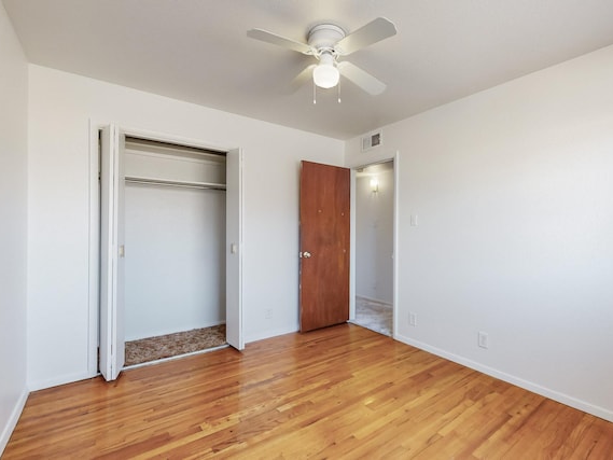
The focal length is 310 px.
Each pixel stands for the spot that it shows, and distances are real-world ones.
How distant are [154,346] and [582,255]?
3.89 meters

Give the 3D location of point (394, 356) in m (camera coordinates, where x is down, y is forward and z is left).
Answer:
(1.24, 3.08, -0.88)

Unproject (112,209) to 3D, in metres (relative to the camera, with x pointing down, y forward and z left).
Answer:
(-0.17, 2.60, 1.57)

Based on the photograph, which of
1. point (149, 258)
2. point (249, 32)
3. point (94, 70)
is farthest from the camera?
point (149, 258)

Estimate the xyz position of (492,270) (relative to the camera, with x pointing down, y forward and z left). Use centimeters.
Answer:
(36, 268, -162)

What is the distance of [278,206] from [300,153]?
74 centimetres

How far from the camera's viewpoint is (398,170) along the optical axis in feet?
11.5

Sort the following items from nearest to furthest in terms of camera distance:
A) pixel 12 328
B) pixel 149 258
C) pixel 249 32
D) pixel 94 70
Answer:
pixel 249 32, pixel 12 328, pixel 94 70, pixel 149 258

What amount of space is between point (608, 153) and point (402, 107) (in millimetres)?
1671

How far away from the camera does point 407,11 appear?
1746 millimetres

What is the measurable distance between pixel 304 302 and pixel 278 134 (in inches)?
79.9

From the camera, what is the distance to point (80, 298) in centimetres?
263

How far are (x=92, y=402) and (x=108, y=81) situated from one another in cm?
253

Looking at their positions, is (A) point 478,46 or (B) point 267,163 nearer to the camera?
(A) point 478,46

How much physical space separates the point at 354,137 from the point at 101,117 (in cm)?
278

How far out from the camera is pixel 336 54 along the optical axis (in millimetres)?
1960

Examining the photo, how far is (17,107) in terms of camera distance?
2182 millimetres

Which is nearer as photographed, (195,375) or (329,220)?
(195,375)

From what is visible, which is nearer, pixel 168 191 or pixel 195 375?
pixel 195 375

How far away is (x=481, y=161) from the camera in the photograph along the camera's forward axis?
276cm

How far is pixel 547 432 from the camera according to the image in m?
1.92

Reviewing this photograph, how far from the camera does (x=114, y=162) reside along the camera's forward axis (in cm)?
260

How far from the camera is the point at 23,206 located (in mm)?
2313
